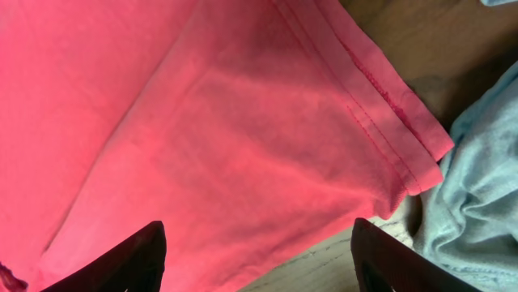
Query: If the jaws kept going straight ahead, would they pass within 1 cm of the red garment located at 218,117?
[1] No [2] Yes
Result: 1
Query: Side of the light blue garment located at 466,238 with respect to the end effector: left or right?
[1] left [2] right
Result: 2
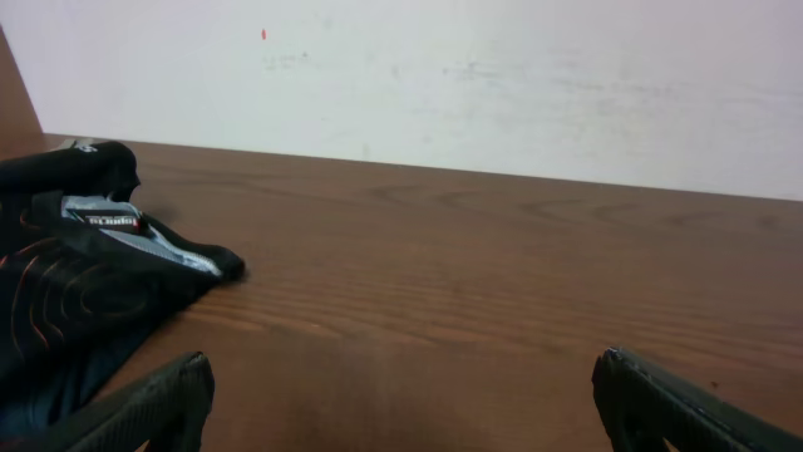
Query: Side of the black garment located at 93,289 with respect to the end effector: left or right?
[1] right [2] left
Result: 2
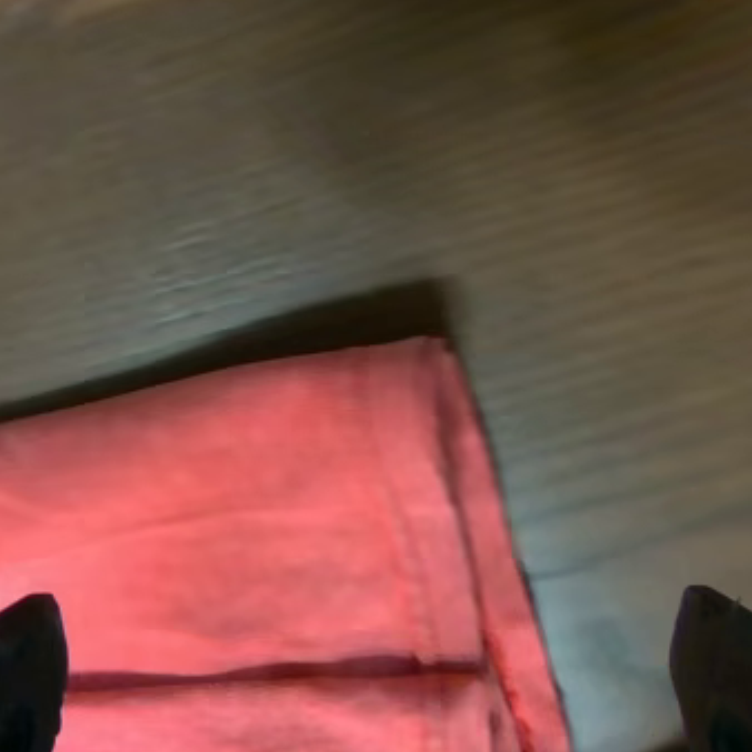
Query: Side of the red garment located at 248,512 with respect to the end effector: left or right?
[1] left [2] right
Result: 1
